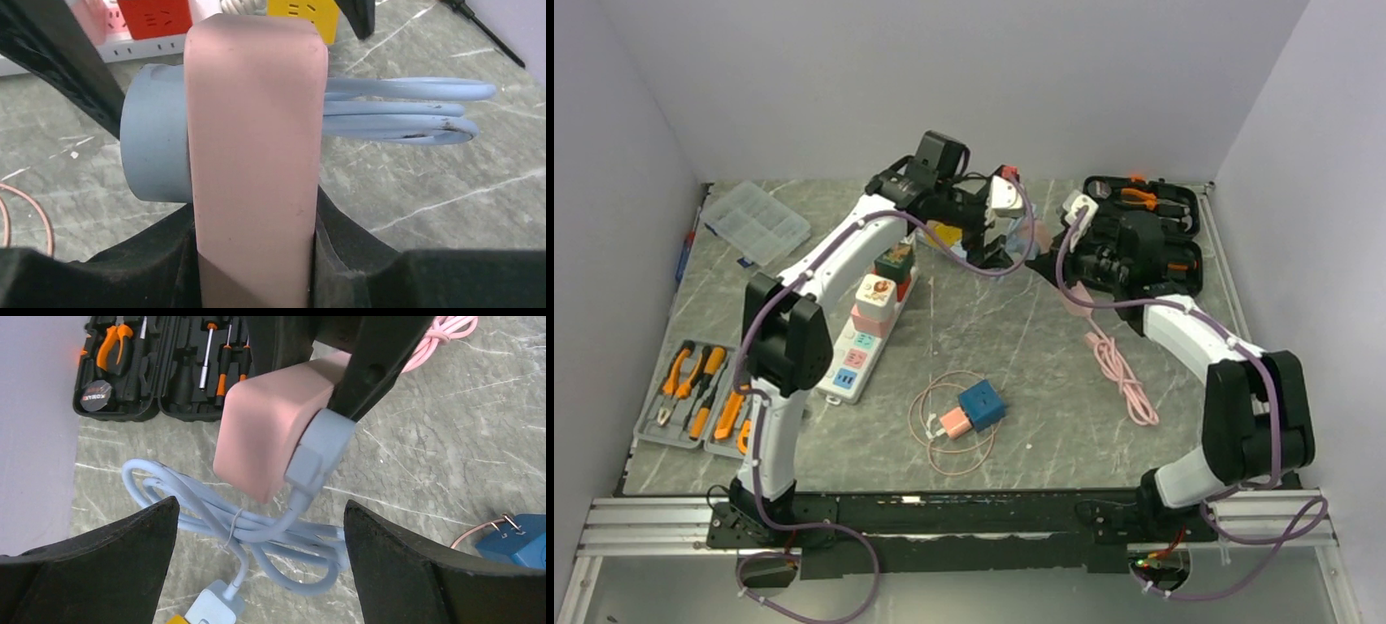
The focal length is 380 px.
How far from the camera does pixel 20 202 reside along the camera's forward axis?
1.062ft

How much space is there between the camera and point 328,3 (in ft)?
0.964

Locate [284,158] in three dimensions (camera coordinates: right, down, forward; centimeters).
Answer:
(0.2, 0.1, 7.8)

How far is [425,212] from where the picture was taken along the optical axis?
0.340 metres

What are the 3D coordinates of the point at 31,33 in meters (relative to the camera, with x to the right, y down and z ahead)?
(-0.061, -0.031, 0.096)

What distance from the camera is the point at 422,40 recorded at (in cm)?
42.5

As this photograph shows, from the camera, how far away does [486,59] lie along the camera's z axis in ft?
1.370

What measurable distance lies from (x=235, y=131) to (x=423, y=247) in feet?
0.979

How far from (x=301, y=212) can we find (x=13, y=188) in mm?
328

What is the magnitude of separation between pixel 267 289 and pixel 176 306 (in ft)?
0.072

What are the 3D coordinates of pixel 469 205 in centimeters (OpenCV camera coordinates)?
(17.9, 4.7, 34.5)

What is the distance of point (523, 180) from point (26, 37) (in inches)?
15.82

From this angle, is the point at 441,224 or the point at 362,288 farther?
the point at 441,224

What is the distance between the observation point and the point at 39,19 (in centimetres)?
10.0

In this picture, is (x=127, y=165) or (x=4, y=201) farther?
(x=4, y=201)

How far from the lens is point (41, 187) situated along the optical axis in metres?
0.329

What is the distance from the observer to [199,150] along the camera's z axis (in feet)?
0.257

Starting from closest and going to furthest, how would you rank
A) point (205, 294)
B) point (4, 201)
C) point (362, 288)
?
point (362, 288) → point (205, 294) → point (4, 201)

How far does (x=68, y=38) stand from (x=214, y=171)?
2.81 inches

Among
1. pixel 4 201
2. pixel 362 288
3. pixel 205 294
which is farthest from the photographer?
pixel 4 201

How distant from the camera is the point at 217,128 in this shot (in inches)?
2.99

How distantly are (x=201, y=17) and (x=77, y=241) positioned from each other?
0.238 meters

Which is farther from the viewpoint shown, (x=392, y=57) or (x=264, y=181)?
(x=392, y=57)
